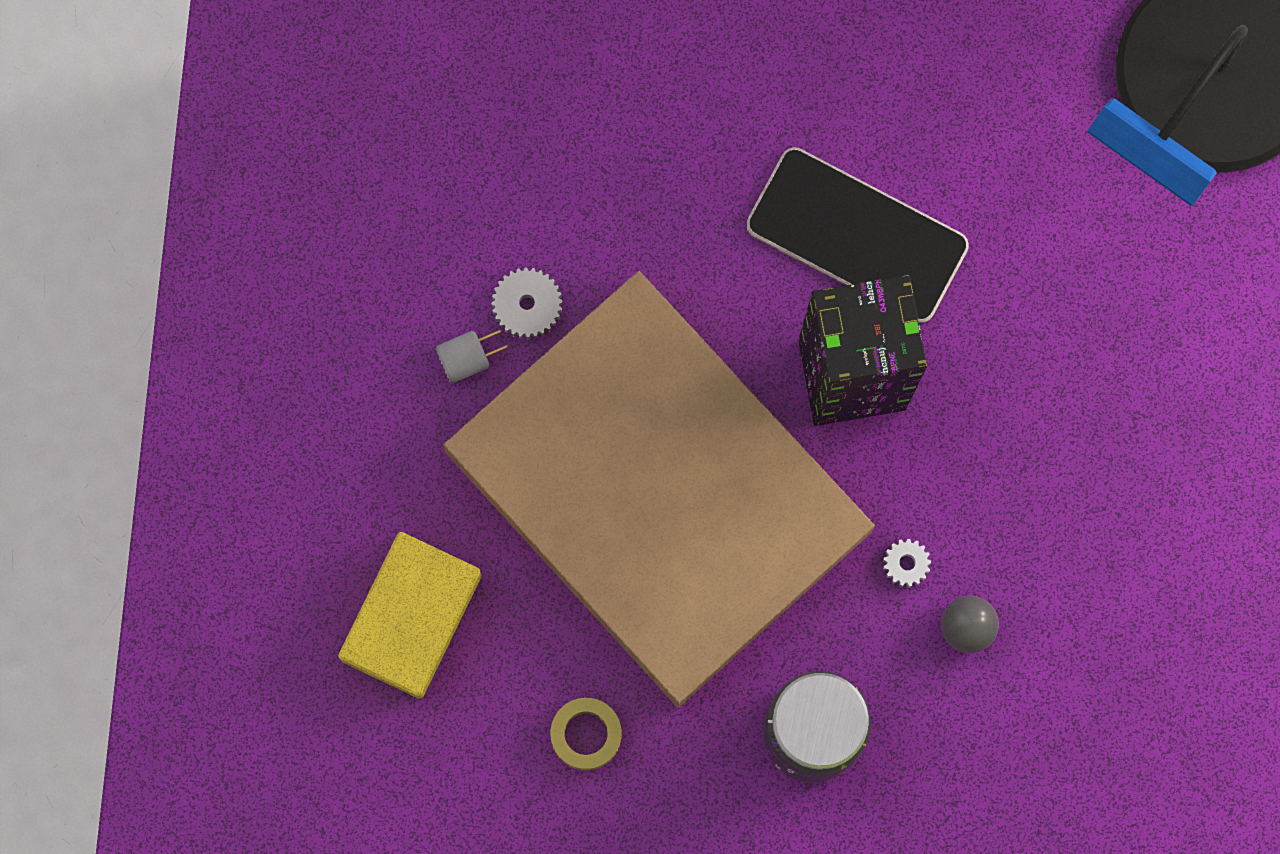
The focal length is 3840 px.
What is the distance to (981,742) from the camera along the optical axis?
112.10 inches

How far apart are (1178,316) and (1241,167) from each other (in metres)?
0.123

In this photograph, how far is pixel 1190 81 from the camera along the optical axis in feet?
9.545

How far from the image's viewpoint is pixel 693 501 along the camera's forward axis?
9.288 feet

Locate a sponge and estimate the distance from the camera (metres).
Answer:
(410,615), 2.821 metres

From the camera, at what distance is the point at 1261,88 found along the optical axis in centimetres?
290.9

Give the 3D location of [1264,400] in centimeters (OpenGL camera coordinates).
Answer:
(47.0, 2.0, -289.0)

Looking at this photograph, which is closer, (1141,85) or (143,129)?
(1141,85)

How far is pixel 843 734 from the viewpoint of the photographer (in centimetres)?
273.0

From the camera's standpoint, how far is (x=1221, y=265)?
2906 millimetres

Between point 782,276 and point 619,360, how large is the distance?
5.86 inches

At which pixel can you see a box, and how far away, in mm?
[658,488], 2832 mm

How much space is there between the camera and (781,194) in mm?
2902

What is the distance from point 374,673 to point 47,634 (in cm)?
99.1

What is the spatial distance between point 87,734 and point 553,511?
1.031 m

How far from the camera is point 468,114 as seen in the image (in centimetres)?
291.8

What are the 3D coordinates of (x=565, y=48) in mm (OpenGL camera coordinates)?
(-57, 289, -2927)
